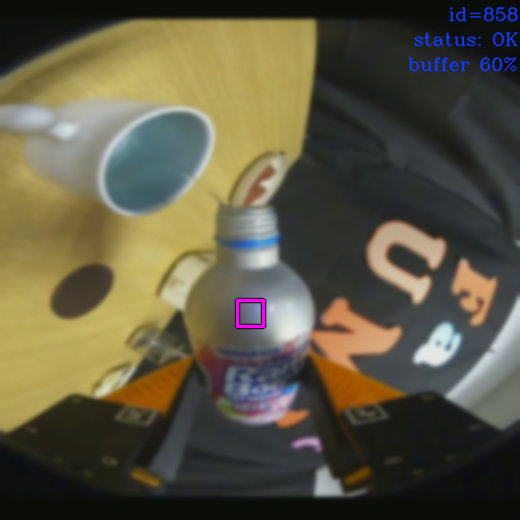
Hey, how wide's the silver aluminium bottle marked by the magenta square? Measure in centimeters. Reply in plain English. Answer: roughly 6.1 cm
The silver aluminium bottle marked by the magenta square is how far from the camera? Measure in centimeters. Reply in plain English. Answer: The depth is 10.1 cm.
